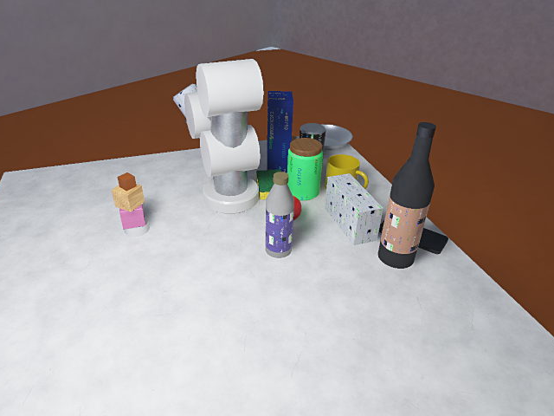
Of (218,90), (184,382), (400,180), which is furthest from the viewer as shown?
(218,90)

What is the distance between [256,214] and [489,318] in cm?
53.7

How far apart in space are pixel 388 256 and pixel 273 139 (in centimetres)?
45.9

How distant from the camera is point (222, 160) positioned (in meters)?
0.962

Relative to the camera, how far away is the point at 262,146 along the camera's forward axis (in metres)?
1.354

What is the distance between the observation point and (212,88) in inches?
33.32

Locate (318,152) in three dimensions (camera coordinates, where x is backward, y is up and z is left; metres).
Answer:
(-1.029, 0.135, -0.102)

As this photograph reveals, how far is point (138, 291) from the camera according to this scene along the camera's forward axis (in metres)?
0.812

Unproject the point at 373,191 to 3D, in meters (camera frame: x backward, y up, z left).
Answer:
(-1.141, 0.045, -0.258)

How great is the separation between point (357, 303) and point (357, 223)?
0.605 ft

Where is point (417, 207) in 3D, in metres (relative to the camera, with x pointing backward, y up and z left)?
(-0.803, 0.001, -0.264)

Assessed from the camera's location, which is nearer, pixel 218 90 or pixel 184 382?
pixel 184 382

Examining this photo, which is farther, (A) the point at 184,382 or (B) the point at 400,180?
(B) the point at 400,180

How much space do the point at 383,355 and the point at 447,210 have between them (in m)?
1.934

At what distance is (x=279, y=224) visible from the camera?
856 mm

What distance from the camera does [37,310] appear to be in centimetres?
76.5

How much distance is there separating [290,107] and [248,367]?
67.4 cm

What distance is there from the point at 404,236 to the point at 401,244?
23 millimetres

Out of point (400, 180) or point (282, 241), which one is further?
point (282, 241)

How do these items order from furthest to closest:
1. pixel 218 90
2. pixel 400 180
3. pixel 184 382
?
1. pixel 218 90
2. pixel 400 180
3. pixel 184 382

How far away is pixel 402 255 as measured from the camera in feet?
2.850

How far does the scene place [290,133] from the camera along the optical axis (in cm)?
114.3

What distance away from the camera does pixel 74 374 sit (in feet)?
2.164
